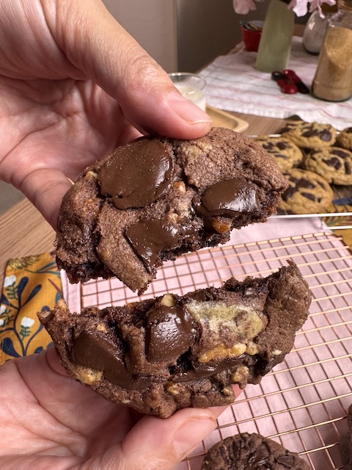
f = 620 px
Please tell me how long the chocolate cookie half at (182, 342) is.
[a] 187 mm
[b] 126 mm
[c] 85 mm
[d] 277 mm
c
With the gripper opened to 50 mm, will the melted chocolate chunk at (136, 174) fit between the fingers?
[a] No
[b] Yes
b
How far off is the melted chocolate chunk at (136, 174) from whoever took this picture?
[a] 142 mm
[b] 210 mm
b
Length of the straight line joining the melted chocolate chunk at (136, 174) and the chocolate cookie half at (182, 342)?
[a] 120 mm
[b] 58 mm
b
